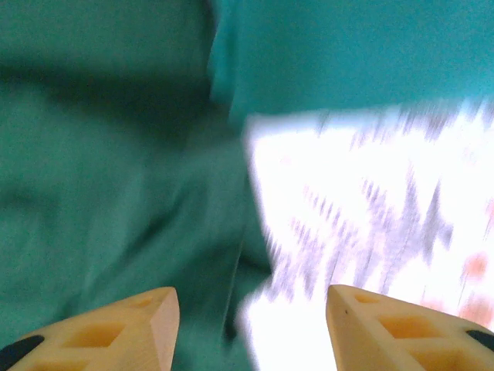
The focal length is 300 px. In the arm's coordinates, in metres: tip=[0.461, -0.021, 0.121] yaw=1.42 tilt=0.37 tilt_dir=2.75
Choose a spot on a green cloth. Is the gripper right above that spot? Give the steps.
Green cloth: at (126, 195)
Going straight down, the gripper lands at: (236, 227)
Offset right in the picture ≈ -0.068 m
Offset up in the picture ≈ 0.024 m
Picture right, in the arm's axes = (cos(yaw), sin(yaw)) = (cos(1.42), sin(1.42)) = (0.150, 0.989)
Picture up, in the arm's axes = (-sin(yaw), cos(yaw)) = (-0.989, 0.150)
Move = offset right × picture right + offset up × picture up = -0.068 × (0.150, 0.989) + 0.024 × (-0.989, 0.150) = (-0.034, -0.064) m
Target = tip + move = (0.461, -0.021) + (-0.034, -0.064) = (0.427, -0.085) m
Length of the move = √((-0.034)² + (-0.064)²) = 0.072 m
Lined up (within 0.02 m)? 0.072 ≥ 0.02, so no
